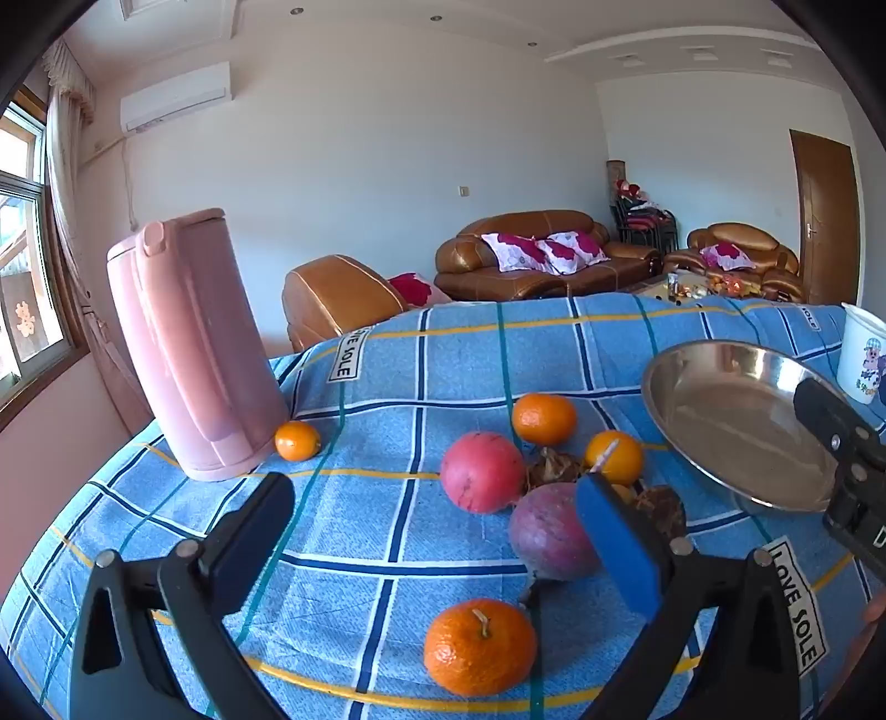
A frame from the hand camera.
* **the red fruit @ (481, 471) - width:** 2.0 in
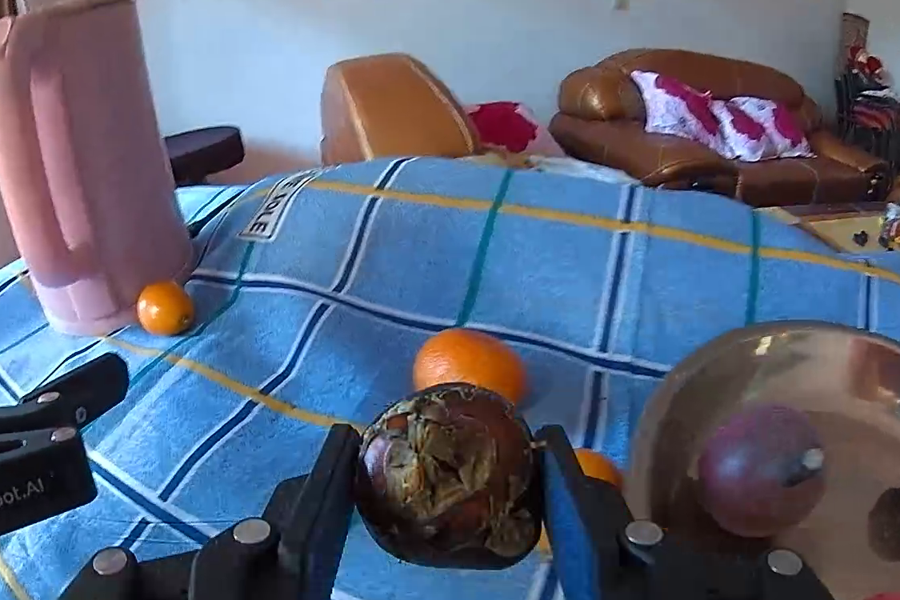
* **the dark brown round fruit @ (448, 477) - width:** 1.6 in
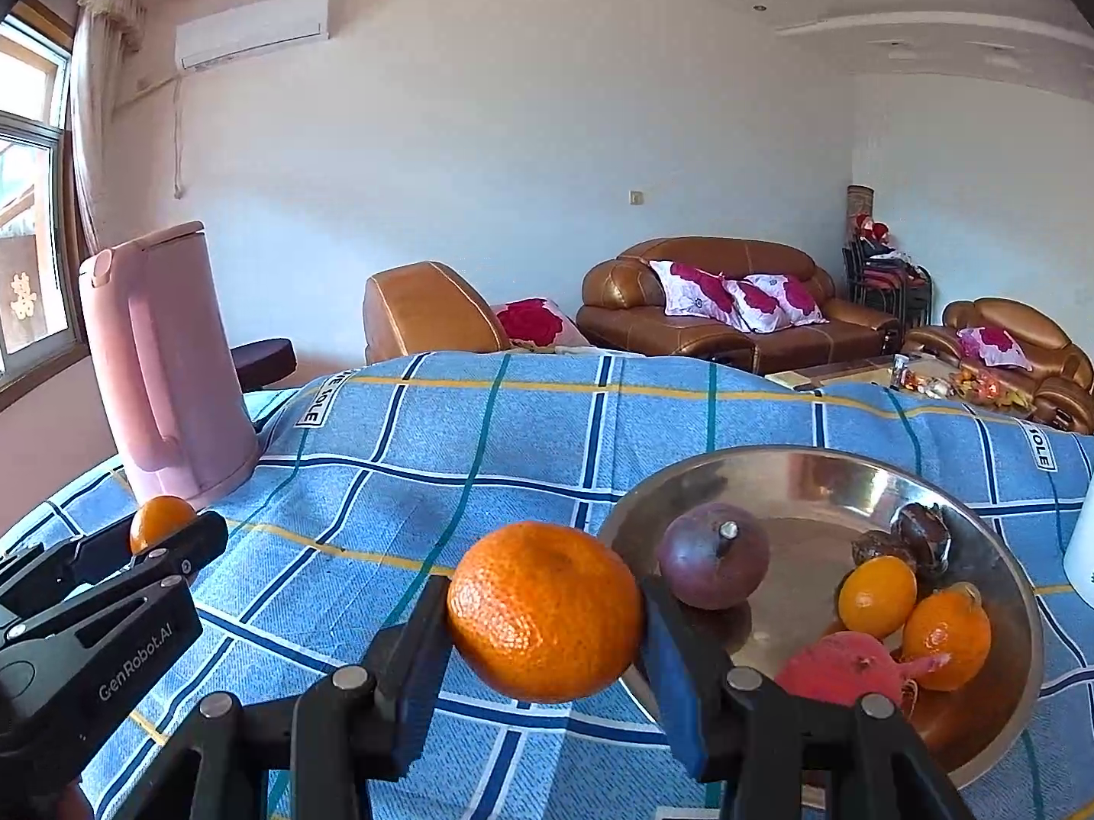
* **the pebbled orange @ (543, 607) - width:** 1.8 in
